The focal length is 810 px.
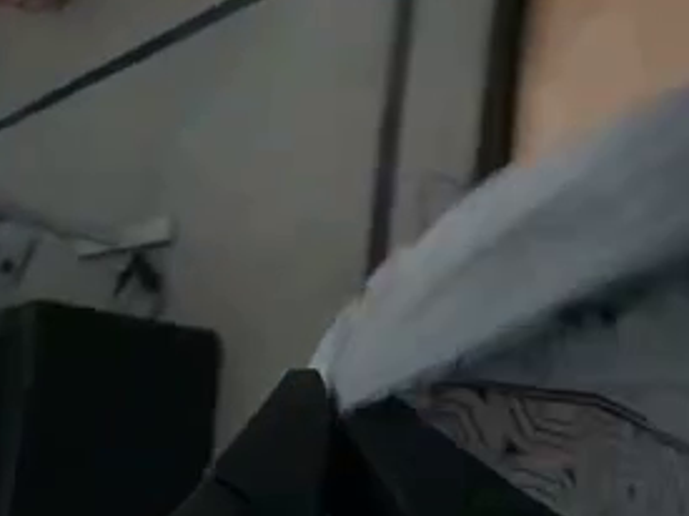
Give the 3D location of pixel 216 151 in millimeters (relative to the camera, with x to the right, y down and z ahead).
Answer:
(-421, -347, 2624)

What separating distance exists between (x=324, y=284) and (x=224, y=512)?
202.5 centimetres

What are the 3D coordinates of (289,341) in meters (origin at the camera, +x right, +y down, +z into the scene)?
(-0.150, 0.221, 2.138)

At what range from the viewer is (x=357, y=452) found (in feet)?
0.276

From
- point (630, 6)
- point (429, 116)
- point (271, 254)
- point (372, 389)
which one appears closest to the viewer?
point (372, 389)

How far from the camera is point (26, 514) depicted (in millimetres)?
1836

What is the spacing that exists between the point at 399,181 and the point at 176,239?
99.3 centimetres

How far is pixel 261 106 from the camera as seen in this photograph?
2.485m

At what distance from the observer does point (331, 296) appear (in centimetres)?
205.4

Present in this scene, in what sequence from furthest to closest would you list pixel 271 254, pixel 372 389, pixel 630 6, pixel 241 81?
pixel 241 81 → pixel 271 254 → pixel 630 6 → pixel 372 389

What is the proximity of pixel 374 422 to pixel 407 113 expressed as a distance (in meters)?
1.956

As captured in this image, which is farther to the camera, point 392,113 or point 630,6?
point 392,113

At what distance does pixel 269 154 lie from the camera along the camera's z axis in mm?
2407

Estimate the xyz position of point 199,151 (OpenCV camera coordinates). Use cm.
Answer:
(-49.4, -35.9, 270.6)

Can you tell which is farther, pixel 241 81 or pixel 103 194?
pixel 103 194

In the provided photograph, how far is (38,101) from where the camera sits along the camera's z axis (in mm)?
3952

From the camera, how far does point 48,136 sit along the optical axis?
12.218 ft

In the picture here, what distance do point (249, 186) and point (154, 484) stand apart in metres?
0.906

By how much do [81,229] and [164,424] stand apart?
0.987 metres

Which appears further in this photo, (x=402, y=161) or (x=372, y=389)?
(x=402, y=161)

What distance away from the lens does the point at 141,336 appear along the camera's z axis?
6.989 ft

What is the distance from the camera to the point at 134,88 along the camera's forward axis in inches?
124.96

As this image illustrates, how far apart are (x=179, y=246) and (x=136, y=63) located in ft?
3.200
